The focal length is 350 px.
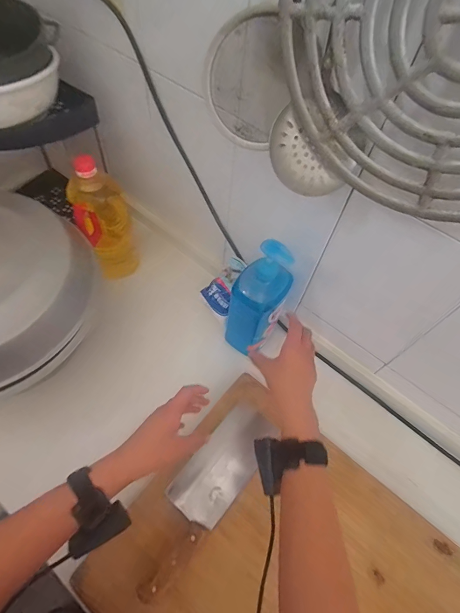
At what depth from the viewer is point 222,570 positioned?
529mm

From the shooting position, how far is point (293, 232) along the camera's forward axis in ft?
2.165

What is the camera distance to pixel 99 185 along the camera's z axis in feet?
2.091

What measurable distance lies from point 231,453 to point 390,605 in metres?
0.333

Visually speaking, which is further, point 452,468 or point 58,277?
point 452,468

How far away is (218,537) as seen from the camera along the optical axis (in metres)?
0.555

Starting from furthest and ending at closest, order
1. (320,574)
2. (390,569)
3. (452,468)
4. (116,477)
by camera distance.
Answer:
(452,468), (390,569), (116,477), (320,574)

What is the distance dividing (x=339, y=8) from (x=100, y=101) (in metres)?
0.613

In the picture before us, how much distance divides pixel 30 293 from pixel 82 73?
50.3 cm

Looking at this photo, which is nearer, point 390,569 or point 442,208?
point 442,208

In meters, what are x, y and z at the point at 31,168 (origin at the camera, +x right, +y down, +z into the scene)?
(-0.502, -0.349, 0.879)

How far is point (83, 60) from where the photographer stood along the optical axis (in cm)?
69.4

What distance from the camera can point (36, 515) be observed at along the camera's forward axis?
14.40 inches

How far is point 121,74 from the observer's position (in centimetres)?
72.3

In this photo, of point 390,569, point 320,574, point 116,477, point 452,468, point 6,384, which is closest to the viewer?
point 320,574

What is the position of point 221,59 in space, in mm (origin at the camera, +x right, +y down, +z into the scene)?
(-9, -284, 397)

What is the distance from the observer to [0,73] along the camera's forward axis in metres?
0.506

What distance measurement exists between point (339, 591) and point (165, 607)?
329 mm

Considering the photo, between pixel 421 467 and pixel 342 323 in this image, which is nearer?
pixel 342 323

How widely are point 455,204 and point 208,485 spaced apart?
0.545 m

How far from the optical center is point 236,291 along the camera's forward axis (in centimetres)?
61.1

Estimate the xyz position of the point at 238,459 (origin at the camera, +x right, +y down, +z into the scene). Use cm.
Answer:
(1.4, 27.0, 61.2)

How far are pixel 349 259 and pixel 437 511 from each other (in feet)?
2.290
